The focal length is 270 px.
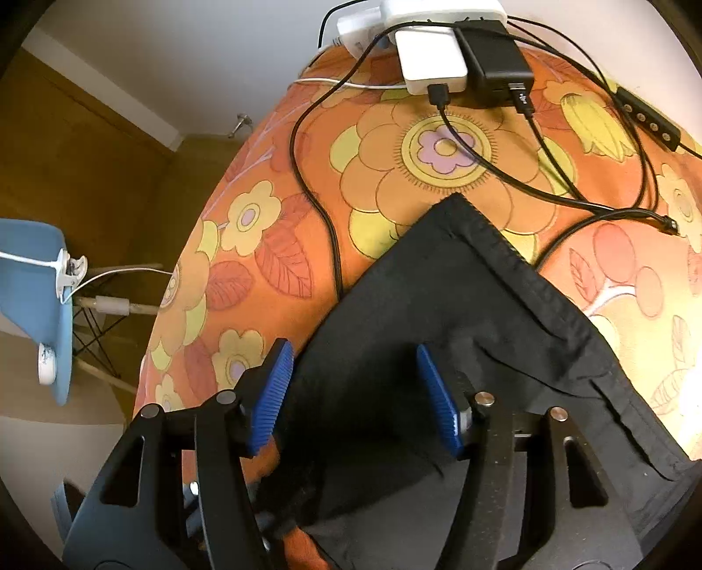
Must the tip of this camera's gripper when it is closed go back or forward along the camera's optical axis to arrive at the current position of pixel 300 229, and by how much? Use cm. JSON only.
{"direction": "forward", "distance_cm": 2.5}

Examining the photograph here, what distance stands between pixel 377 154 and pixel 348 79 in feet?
0.304

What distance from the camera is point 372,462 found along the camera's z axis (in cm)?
11.1

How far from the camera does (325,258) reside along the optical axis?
0.143 m

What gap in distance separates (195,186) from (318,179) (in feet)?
3.511

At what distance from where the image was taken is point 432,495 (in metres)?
0.096

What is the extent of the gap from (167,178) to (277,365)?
59.28 inches

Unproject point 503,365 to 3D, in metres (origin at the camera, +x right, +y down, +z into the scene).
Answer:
(0.067, 0.039, 0.103)

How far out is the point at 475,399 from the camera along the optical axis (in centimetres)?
7.2

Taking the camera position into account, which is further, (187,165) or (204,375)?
(187,165)

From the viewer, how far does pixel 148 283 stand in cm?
95.9

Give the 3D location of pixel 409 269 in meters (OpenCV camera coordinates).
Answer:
(0.027, -0.004, 0.126)

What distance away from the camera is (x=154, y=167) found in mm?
1116

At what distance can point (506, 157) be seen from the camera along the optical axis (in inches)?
4.91

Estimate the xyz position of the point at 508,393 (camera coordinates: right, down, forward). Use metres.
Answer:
(0.069, 0.051, 0.098)

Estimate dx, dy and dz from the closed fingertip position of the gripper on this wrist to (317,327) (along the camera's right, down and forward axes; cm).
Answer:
(-1.9, -1.1, 0.8)

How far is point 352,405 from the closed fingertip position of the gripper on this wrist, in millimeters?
26

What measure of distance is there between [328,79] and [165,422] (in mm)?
244

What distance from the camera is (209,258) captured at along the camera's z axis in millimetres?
185

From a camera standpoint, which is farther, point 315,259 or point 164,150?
point 164,150

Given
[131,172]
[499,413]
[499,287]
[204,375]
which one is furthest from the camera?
[131,172]

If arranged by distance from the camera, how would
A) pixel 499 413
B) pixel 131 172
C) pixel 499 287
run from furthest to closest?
pixel 131 172 > pixel 499 287 > pixel 499 413

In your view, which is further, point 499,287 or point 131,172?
point 131,172

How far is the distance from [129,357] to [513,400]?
1.237 metres

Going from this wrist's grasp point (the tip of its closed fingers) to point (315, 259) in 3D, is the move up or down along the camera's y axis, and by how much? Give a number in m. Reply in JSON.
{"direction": "up", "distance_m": 0.047}

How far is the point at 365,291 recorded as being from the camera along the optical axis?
130 mm

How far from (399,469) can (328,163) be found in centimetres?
17.5
